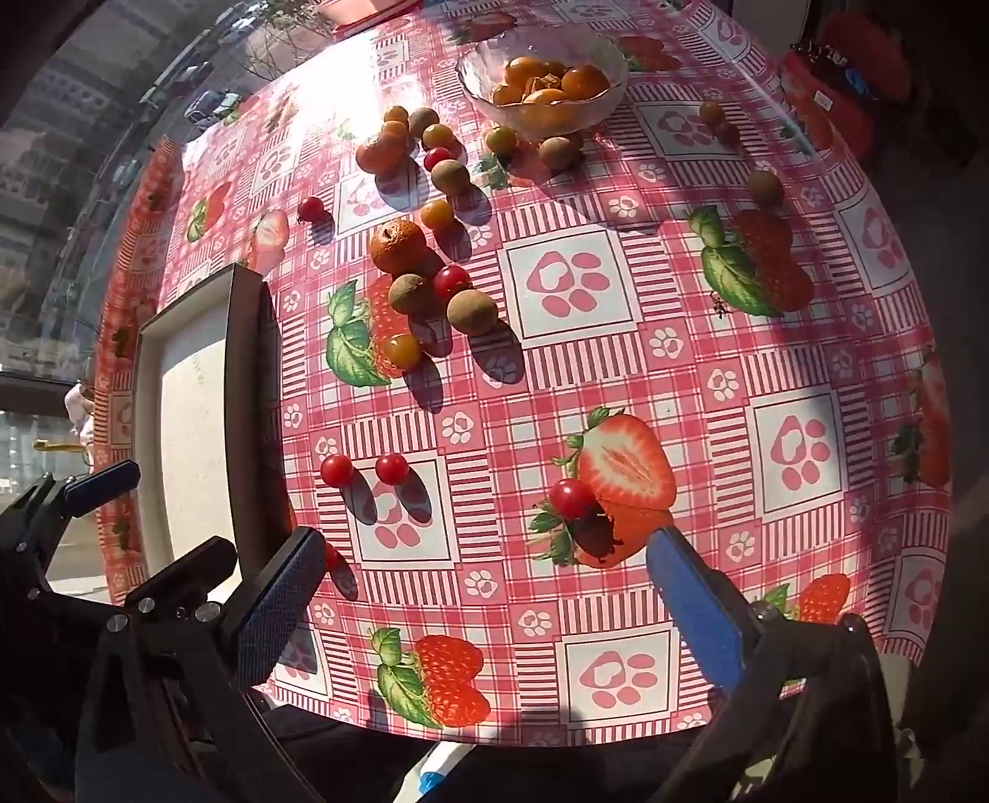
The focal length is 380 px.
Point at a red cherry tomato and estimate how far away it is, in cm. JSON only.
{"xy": [572, 497], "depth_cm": 18.6}
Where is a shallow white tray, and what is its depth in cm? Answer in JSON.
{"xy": [193, 422], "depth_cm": 28.6}
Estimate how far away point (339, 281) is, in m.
0.253
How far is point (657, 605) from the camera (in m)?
0.184
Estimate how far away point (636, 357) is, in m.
0.198
